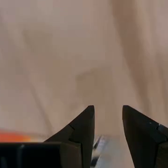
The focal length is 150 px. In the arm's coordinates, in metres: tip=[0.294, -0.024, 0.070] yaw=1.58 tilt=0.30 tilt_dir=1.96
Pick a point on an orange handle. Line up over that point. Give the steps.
Orange handle: pixel (4, 136)
Going straight down, the gripper lands at: (87, 84)
Error right in the picture ≈ -0.097 m
Error up in the picture ≈ -0.055 m
Picture right, in the arm's axes = (cos(yaw), sin(yaw)) = (cos(1.58), sin(1.58)) = (-0.009, 1.000)
Picture up, in the arm's axes = (-sin(yaw), cos(yaw)) = (-1.000, -0.009)
Move = error right × picture right + error up × picture up = -0.097 × (-0.009, 1.000) + (-0.055) × (-1.000, -0.009) = (0.056, -0.097) m
Goal = tip + move = (0.294, -0.024) + (0.056, -0.097) = (0.350, -0.121) m
Length of the move = √(0.056² + (-0.097)²) = 0.112 m
Lined up to begin with (within 0.02 m)? 0.112 ≥ 0.02, so no
